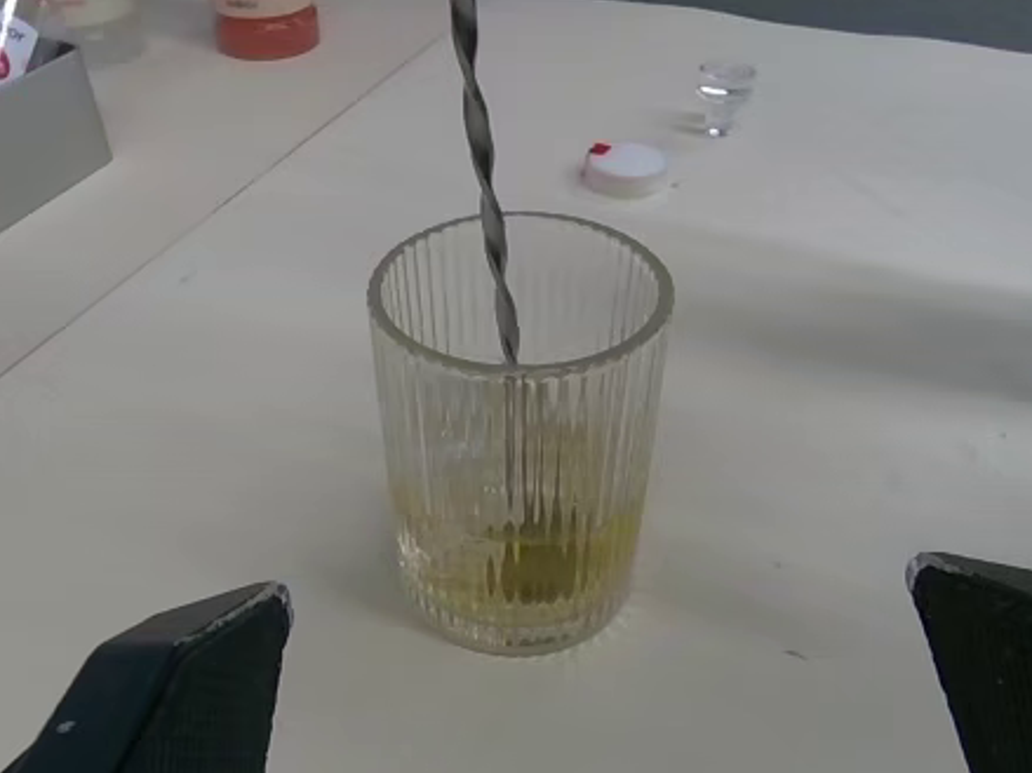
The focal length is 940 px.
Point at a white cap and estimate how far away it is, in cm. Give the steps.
Pixel: (619, 167)
Opposite edges: (584, 171), (666, 171)
Size in the image = 666 - 584 = 82 px
True size ≈ 3.9 cm
Distance from the camera = focal length × true size / size in the image = 940 × 3.9 / 82 = 44.7 cm
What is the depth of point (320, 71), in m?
0.555
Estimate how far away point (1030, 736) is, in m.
0.080
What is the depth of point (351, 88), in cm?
53.5
